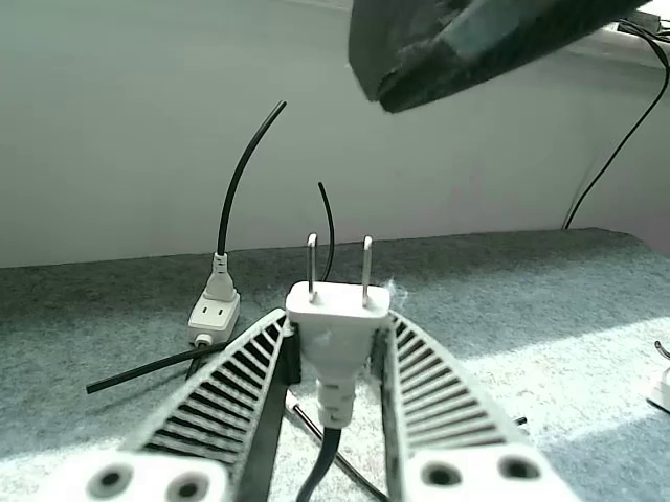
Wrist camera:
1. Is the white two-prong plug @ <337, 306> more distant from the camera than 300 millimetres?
no
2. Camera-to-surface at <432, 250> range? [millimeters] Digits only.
555
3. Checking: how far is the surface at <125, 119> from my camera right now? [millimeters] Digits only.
382
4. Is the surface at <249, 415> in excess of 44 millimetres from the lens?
yes
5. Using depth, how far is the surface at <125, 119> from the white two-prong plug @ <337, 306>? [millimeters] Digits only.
332
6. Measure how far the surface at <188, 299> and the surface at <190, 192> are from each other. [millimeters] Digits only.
103
